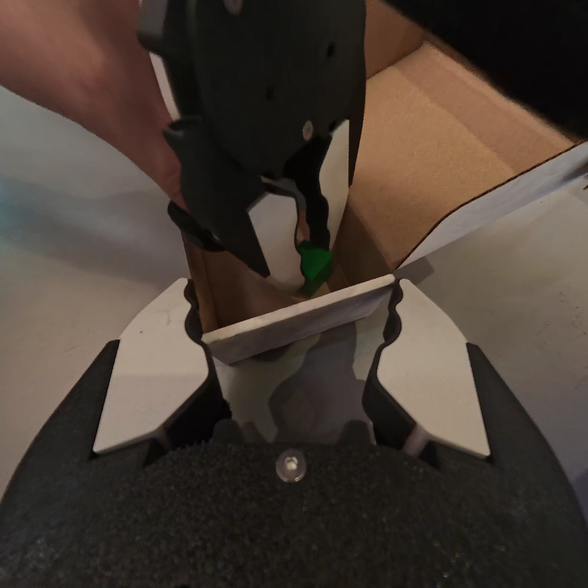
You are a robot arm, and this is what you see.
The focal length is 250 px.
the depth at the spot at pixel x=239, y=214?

Around 0.09 m.

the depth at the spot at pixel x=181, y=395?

Around 0.07 m.

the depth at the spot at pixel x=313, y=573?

Around 0.04 m.

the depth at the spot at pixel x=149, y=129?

Around 0.08 m.

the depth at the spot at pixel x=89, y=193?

Around 0.23 m.

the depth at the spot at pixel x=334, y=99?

Around 0.09 m.

